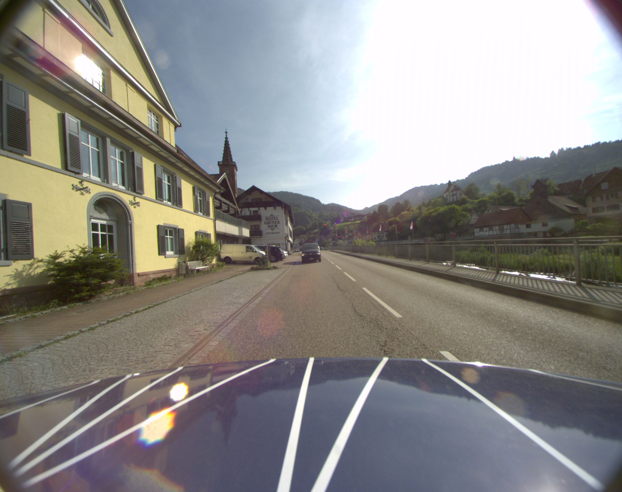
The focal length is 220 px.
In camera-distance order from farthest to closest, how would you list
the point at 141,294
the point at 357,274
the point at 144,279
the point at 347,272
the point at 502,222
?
the point at 502,222 → the point at 347,272 → the point at 357,274 → the point at 144,279 → the point at 141,294

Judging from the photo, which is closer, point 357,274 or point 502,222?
point 357,274

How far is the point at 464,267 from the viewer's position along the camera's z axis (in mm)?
9756

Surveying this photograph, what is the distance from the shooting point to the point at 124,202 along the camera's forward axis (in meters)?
9.27

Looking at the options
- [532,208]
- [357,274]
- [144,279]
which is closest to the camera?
[144,279]

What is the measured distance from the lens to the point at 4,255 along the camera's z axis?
18.2 ft

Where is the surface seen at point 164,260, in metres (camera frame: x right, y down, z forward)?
(-7.84, 0.62, 11.56)

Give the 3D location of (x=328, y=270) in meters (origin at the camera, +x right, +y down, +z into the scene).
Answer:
(1.18, 1.55, 15.65)

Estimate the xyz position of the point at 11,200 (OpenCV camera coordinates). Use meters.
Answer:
(-7.90, -1.25, 5.74)

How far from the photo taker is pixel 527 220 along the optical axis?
5914 cm

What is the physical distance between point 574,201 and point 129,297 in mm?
122847

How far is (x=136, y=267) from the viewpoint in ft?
32.0

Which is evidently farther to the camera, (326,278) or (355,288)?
(326,278)

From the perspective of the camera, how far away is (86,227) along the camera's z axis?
7.66 metres

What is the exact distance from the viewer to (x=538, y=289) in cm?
623

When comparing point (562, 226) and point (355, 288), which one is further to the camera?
point (562, 226)

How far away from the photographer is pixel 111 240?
9214 millimetres

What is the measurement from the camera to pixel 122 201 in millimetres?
9155

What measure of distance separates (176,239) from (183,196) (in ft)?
9.38

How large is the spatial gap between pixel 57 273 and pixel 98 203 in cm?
363

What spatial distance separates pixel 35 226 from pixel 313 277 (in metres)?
9.96

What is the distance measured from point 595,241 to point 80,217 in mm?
69462

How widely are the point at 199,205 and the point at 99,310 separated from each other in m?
11.7
